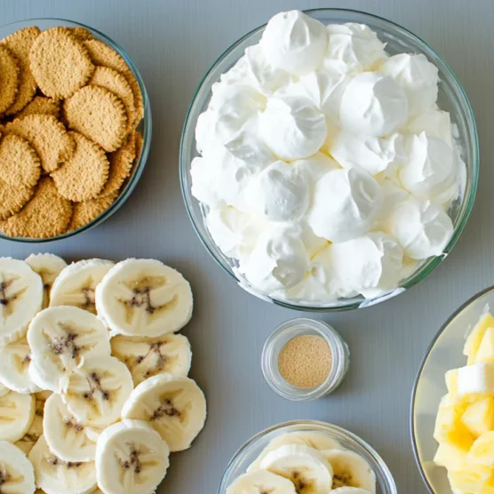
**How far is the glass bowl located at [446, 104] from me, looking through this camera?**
About 69.2 cm.

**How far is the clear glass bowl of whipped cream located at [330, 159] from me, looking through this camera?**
65.0 cm from the camera.

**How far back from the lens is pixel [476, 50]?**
Around 71.4 cm.

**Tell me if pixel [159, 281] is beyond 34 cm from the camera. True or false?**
True.

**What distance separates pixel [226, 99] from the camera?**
It's 64.4 cm away.

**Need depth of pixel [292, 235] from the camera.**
It's about 63.6 cm away.

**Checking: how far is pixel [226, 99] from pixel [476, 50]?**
They're about 18.8 cm apart.

